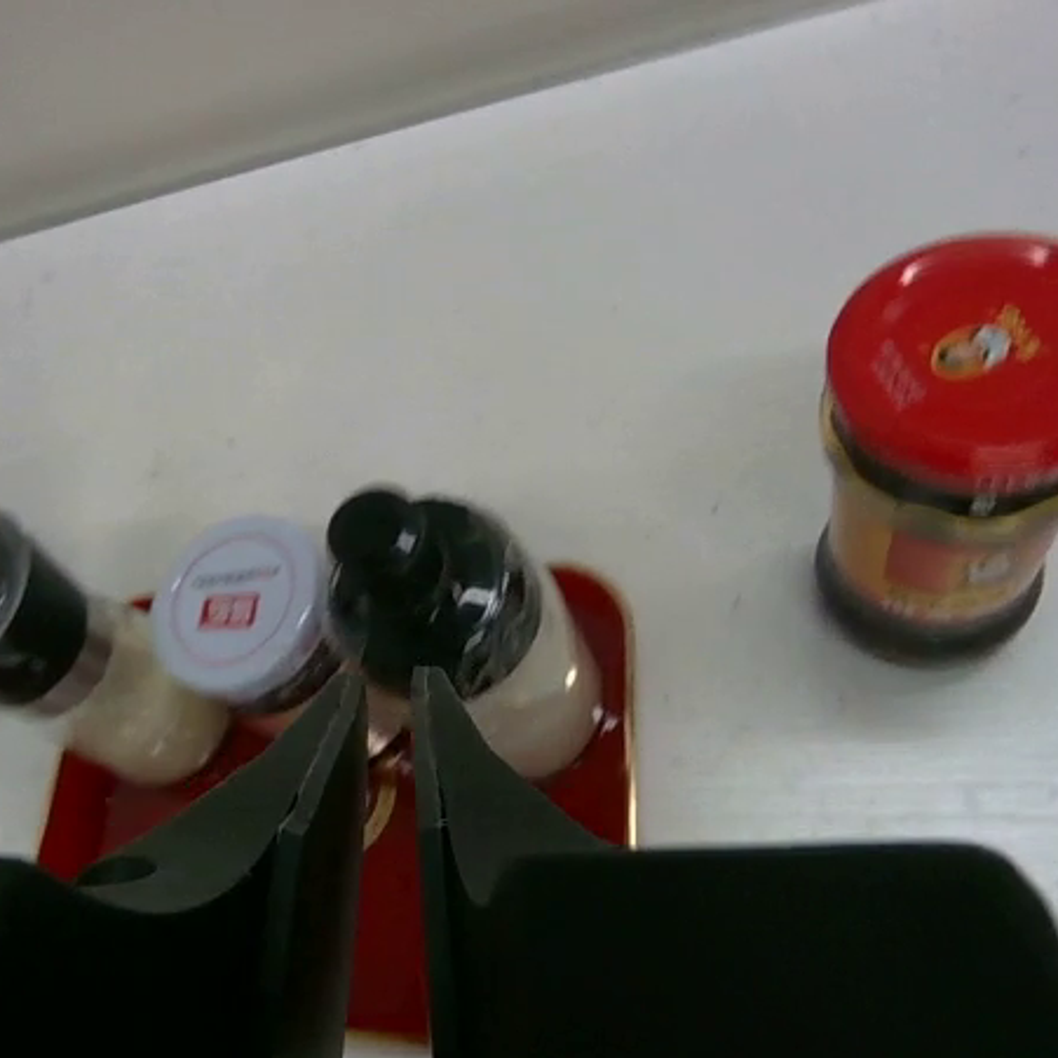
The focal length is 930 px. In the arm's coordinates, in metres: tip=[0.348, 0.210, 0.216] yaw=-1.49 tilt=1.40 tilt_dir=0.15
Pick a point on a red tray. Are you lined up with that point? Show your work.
Red tray: pixel (99, 810)
Going straight down, the gripper lands at: (615, 898)
Error right in the image ≈ -0.211 m
Error up in the image ≈ 0.049 m
Image right, in the arm's axes = (cos(yaw), sin(yaw)) = (cos(-1.49), sin(-1.49)) = (0.081, -0.997)
Image up, in the arm's axes = (-sin(yaw), cos(yaw)) = (0.997, 0.081)
Move = error right · image right + error up · image up = -0.211 · (0.081, -0.997) + 0.049 · (0.997, 0.081) = (0.032, 0.214) m
Target = tip + move = (0.348, 0.210) + (0.032, 0.214) = (0.380, 0.424) m
Distance to move = √(0.032² + 0.214²) = 0.216 m
Lined up (within 0.02 m)? 0.216 ≥ 0.02, so no
